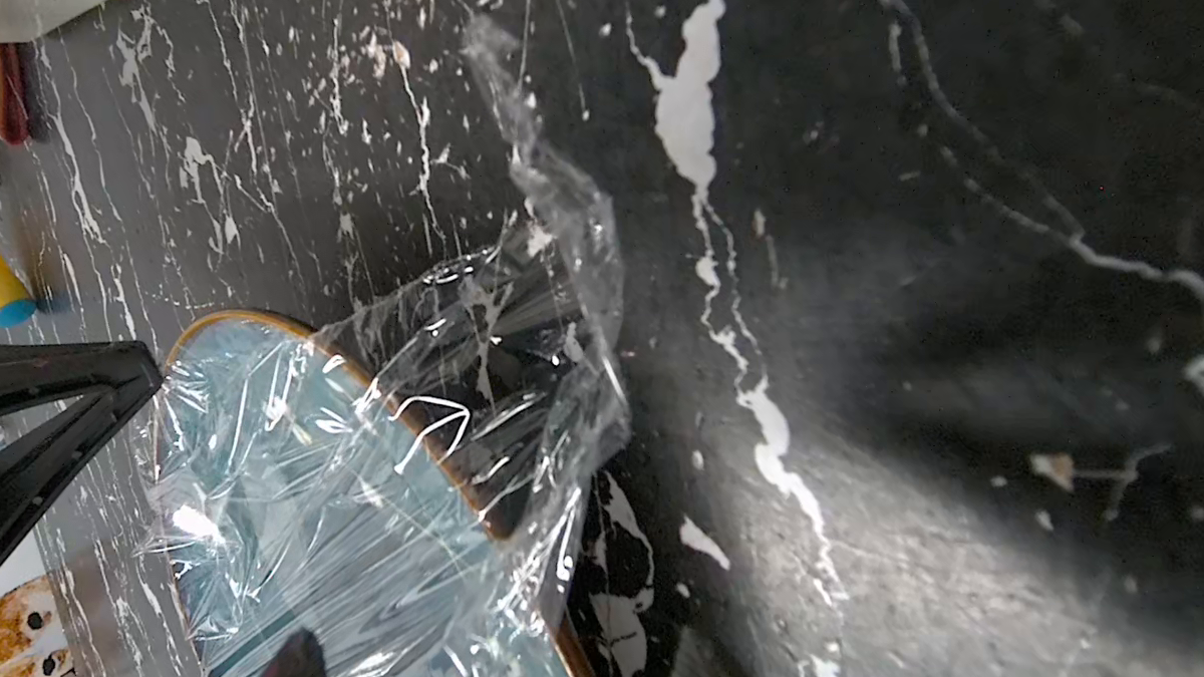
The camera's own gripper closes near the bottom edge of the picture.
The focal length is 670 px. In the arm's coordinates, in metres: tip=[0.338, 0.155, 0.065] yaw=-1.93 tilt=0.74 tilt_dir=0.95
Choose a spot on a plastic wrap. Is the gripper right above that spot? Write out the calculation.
Plastic wrap: pixel (376, 455)
Going straight down, the gripper lands at: (692, 491)
Error right in the image: about -0.083 m
Error up in the image: about -0.017 m (as if seen from straight overhead; perspective puts the point's pixel above the landing spot)
Image right, in the arm's axes = (cos(yaw), sin(yaw)) = (cos(-1.93), sin(-1.93)) = (-0.352, -0.936)
Image up, in the arm's axes = (-sin(yaw), cos(yaw)) = (0.936, -0.352)
Move = error right * image right + error up * image up = -0.083 * (-0.352, -0.936) + (-0.017) * (0.936, -0.352) = (0.013, 0.084) m
New position = tip + move = (0.338, 0.155) + (0.013, 0.084) = (0.351, 0.239) m
Distance to move = sqrt(0.013^2 + 0.084^2) = 0.085 m
Lined up (within 0.02 m)? 0.085 >= 0.02, so no
